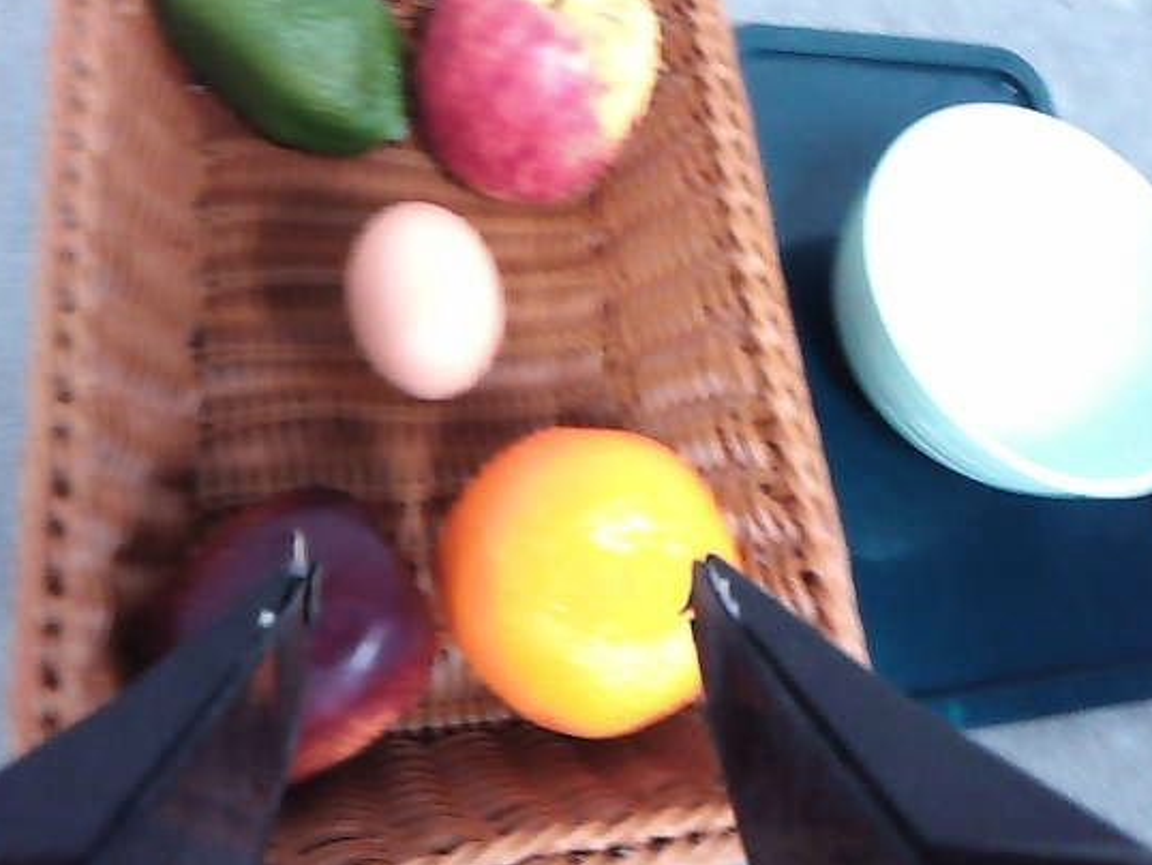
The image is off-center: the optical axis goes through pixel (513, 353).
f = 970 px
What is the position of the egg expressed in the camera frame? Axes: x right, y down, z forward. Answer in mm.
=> (-25, -21, 272)
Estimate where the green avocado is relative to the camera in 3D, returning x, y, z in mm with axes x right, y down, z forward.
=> (-68, -95, 272)
